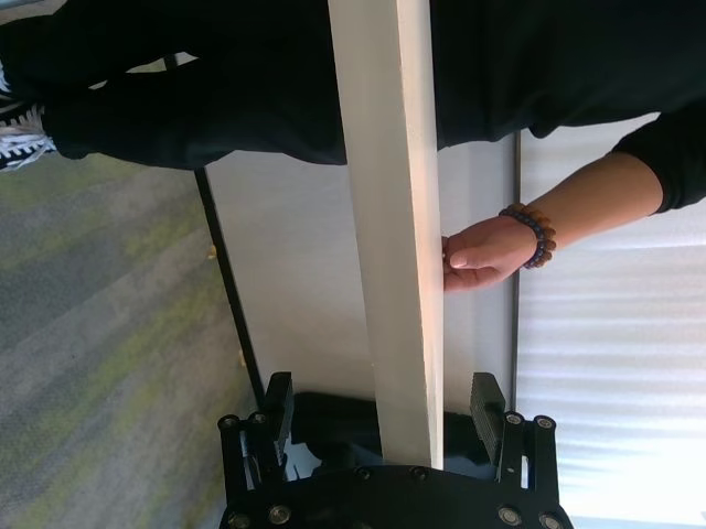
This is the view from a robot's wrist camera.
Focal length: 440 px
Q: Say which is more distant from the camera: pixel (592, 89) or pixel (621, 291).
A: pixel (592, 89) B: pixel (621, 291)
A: B
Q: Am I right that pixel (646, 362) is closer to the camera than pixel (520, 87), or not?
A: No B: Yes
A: A
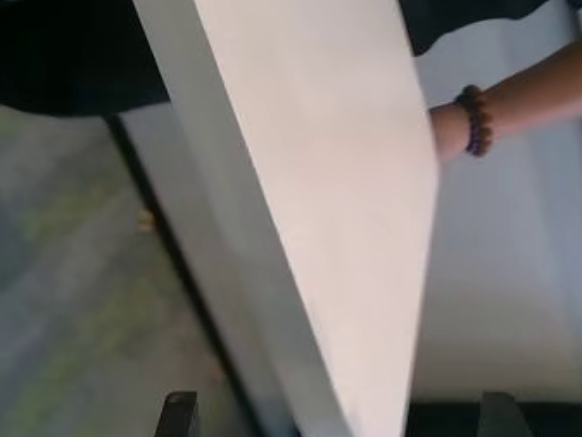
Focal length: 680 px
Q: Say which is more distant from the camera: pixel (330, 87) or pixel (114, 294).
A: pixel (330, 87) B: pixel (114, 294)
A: B
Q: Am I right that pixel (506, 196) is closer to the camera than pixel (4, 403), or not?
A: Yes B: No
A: B
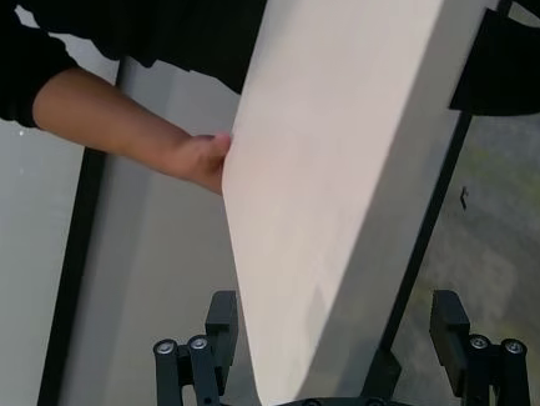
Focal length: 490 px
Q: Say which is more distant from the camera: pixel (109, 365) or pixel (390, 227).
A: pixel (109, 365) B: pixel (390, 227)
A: A
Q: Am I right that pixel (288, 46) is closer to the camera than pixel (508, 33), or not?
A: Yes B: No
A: A
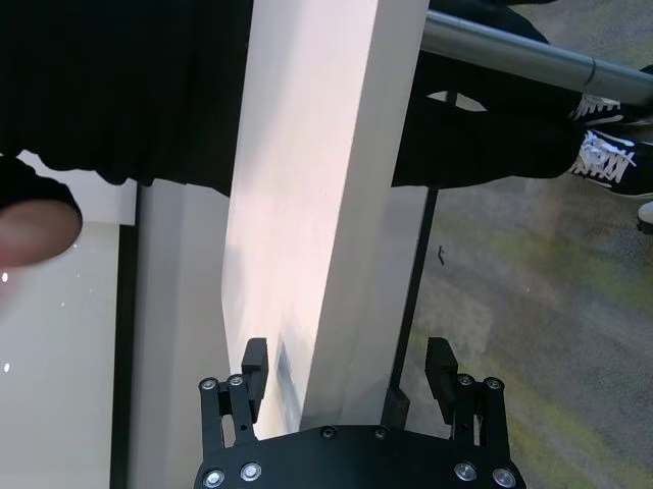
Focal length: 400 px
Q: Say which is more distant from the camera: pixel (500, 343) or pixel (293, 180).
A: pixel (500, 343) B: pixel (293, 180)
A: A
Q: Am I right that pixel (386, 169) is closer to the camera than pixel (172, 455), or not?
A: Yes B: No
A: A
